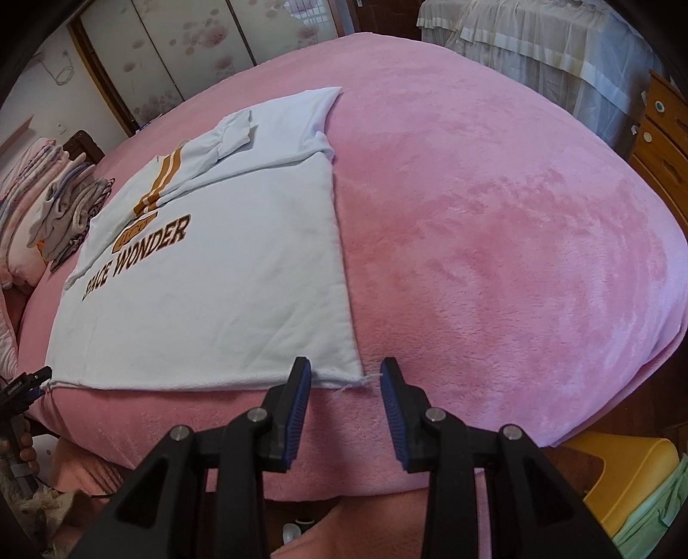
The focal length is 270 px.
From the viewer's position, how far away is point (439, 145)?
180 mm

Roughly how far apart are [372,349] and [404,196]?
0.103m

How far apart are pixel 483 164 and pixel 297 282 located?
0.158m

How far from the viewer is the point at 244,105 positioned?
39.4 centimetres

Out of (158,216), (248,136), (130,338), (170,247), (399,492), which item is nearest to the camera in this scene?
(399,492)

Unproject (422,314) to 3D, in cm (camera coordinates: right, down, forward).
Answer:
(3.7, 0.9, 12.4)

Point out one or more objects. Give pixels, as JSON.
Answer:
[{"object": "yellow stool", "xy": [623, 464]}]

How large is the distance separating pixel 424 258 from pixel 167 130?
95.5 centimetres

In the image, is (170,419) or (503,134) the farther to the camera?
(503,134)

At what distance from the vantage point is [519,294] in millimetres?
114

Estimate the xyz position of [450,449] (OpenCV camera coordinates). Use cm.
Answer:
(2.9, 4.3, 6.1)

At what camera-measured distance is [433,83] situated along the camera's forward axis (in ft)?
0.837

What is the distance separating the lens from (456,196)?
0.151m

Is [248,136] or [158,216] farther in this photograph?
[248,136]

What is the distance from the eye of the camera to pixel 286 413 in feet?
0.260

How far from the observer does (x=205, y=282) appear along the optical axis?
161 millimetres

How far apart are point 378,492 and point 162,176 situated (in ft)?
1.468

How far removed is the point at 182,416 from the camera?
131 mm
